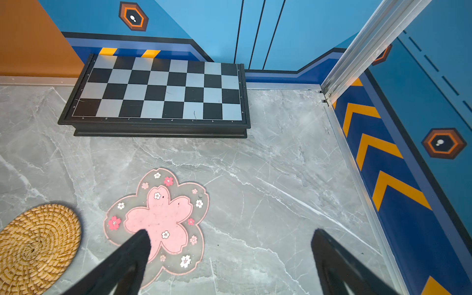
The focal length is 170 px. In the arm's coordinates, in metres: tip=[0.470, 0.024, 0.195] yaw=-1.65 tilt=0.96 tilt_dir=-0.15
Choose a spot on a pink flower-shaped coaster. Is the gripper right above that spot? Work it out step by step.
Pink flower-shaped coaster: pixel (166, 208)
Going straight down, the gripper lands at: (216, 236)
Offset right in the picture: about -0.081 m
Offset up in the picture: about 0.038 m
Picture right, in the arm's axes = (cos(yaw), sin(yaw)) = (cos(-1.65), sin(-1.65)) = (-0.079, -0.997)
Picture up, in the arm's axes = (-sin(yaw), cos(yaw)) = (0.997, -0.079)
Move = offset right * picture right + offset up * picture up = -0.081 * (-0.079, -0.997) + 0.038 * (0.997, -0.079) = (0.044, 0.078) m
New position = tip + move = (0.470, 0.024) + (0.044, 0.078) = (0.514, 0.102) m
Length of the move = sqrt(0.044^2 + 0.078^2) = 0.090 m
Lined up (within 0.02 m)? 0.090 >= 0.02, so no
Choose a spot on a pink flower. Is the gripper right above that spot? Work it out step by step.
Pink flower: pixel (115, 221)
Going straight down, the gripper lands at: (216, 236)
Offset right in the picture: about -0.151 m
Offset up in the picture: about 0.019 m
Picture right, in the arm's axes = (cos(yaw), sin(yaw)) = (cos(-1.65), sin(-1.65)) = (-0.079, -0.997)
Picture up, in the arm's axes = (-sin(yaw), cos(yaw)) = (0.997, -0.079)
Move = offset right * picture right + offset up * picture up = -0.151 * (-0.079, -0.997) + 0.019 * (0.997, -0.079) = (0.031, 0.149) m
New position = tip + move = (0.470, 0.024) + (0.031, 0.149) = (0.501, 0.173) m
Length of the move = sqrt(0.031^2 + 0.149^2) = 0.152 m
Lined up (within 0.02 m)? 0.152 >= 0.02, so no
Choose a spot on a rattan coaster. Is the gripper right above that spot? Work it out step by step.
Rattan coaster: pixel (40, 239)
Going straight down, the gripper lands at: (216, 236)
Offset right in the picture: about -0.241 m
Offset up in the picture: about -0.002 m
Picture right, in the arm's axes = (cos(yaw), sin(yaw)) = (cos(-1.65), sin(-1.65)) = (-0.079, -0.997)
Picture up, in the arm's axes = (-sin(yaw), cos(yaw)) = (0.997, -0.079)
Move = offset right * picture right + offset up * picture up = -0.241 * (-0.079, -0.997) + (-0.002) * (0.997, -0.079) = (0.017, 0.240) m
New position = tip + move = (0.470, 0.024) + (0.017, 0.240) = (0.487, 0.264) m
Length of the move = sqrt(0.017^2 + 0.240^2) = 0.241 m
Lined up (within 0.02 m)? 0.241 >= 0.02, so no
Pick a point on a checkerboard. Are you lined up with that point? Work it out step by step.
Checkerboard: pixel (131, 87)
Going straight down, the gripper lands at: (216, 236)
Offset right in the picture: about -0.168 m
Offset up in the picture: about 0.231 m
Picture right, in the arm's axes = (cos(yaw), sin(yaw)) = (cos(-1.65), sin(-1.65)) = (-0.079, -0.997)
Picture up, in the arm's axes = (-sin(yaw), cos(yaw)) = (0.997, -0.079)
Move = offset right * picture right + offset up * picture up = -0.168 * (-0.079, -0.997) + 0.231 * (0.997, -0.079) = (0.244, 0.149) m
New position = tip + move = (0.470, 0.024) + (0.244, 0.149) = (0.714, 0.173) m
Length of the move = sqrt(0.244^2 + 0.149^2) = 0.286 m
Lined up (within 0.02 m)? 0.286 >= 0.02, so no
